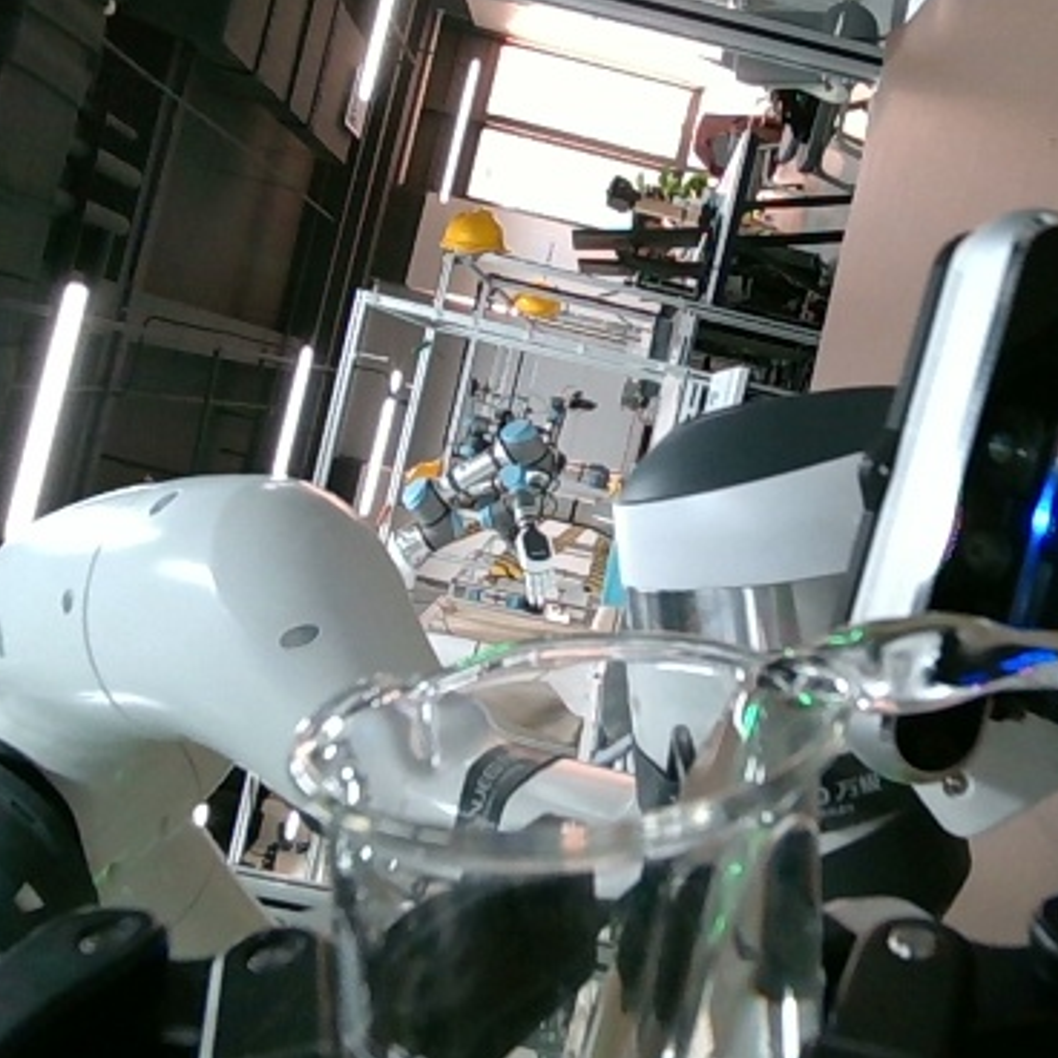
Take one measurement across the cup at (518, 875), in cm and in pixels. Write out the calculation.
Physical size ≈ 4.8 cm
Endpoints: (334, 875), (817, 875)
Size in the image = 817 - 334 = 483 px
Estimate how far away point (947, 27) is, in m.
1.08
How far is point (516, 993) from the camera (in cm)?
9.9
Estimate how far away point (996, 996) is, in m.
0.10
